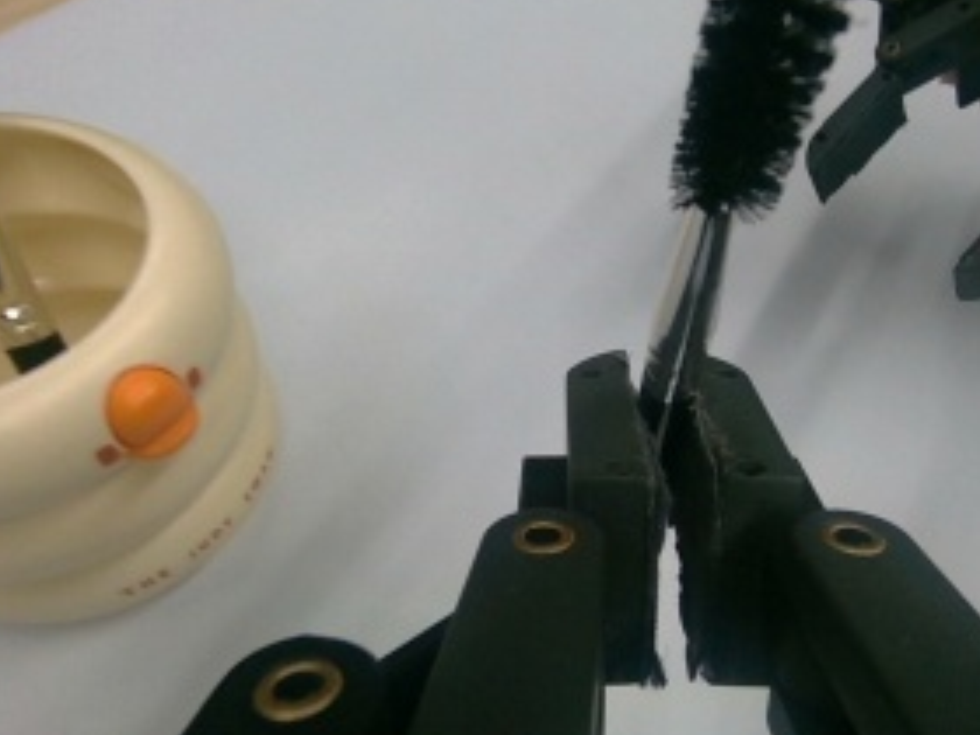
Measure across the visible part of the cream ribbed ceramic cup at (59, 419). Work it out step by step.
True size ≈ 12.4 cm
Edges: (59, 120), (59, 617)
Size in the image = 617 − 120 = 497 px
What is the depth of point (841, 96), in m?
0.416
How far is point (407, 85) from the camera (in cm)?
35.9
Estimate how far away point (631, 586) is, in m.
0.081
